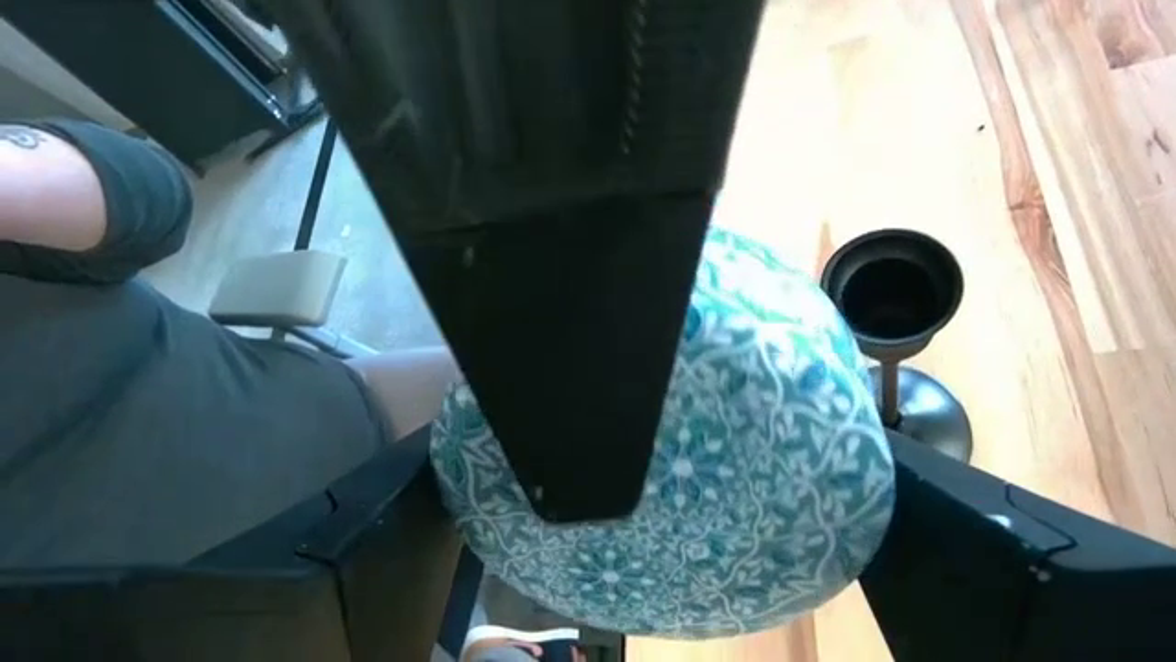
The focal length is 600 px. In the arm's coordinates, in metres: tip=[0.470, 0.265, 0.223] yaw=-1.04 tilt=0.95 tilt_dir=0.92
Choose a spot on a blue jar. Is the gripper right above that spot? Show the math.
Blue jar: pixel (781, 398)
Spot straight below the gripper: (839, 560)
Offset right in the picture ~ 0.028 m (measured parallel to the ground, though from here the point appears left of the landing spot)
Offset up in the picture ~ -0.010 m (measured parallel to the ground, though from here the point appears above the landing spot)
Picture right, in the arm's axes = (cos(yaw), sin(yaw)) = (cos(-1.04), sin(-1.04)) = (0.506, -0.862)
Picture up, in the arm's axes = (-sin(yaw), cos(yaw)) = (0.862, 0.506)
Move = offset right * picture right + offset up * picture up = 0.028 * (0.506, -0.862) + (-0.010) * (0.862, 0.506) = (0.006, -0.029) m
Target = tip + move = (0.470, 0.265) + (0.006, -0.029) = (0.476, 0.236) m
Distance to move = sqrt(0.006**2 + (-0.029)**2) = 0.030 m
Lined up (within 0.02 m)? 0.030 >= 0.02, so no
